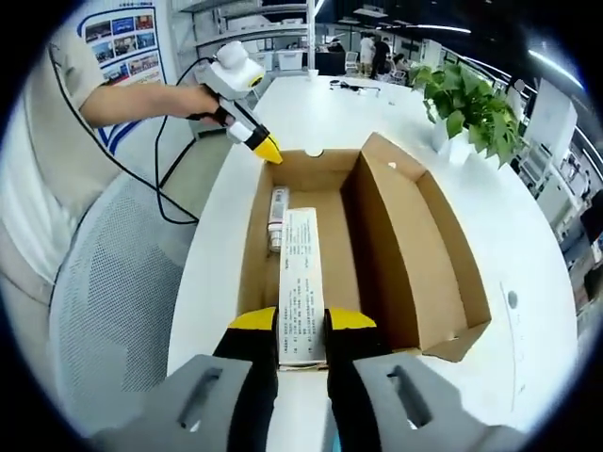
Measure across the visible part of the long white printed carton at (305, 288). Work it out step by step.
True span ≈ 2.9 cm
Edge pixels: (279, 290), (323, 287)
Apparent span = √((323 − 279)² + (290 − 287)²) = 44 px
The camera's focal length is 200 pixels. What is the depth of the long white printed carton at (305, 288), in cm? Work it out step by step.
Depth = focal length × true span ÷ apparent span = 200 × 2.9 ÷ 44 = 13.2 cm
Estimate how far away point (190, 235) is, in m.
0.336
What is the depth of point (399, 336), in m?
0.154
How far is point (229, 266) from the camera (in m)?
0.274
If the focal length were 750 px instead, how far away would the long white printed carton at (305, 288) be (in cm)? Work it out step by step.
Depth = focal length × true span ÷ apparent span = 750 × 2.9 ÷ 44 = 49.4 cm
